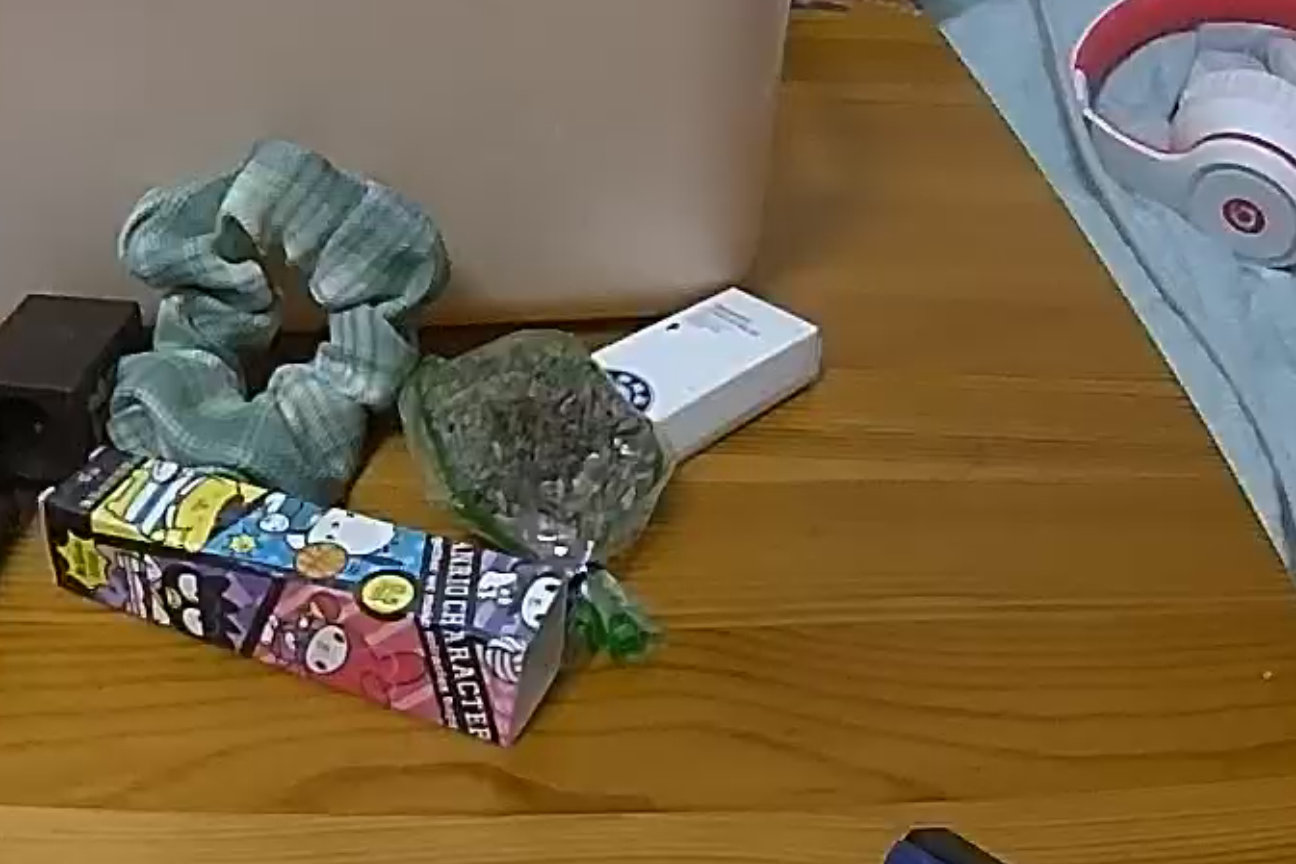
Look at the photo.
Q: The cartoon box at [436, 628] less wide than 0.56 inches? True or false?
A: False.
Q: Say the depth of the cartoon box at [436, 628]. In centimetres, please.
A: 26.3 centimetres.
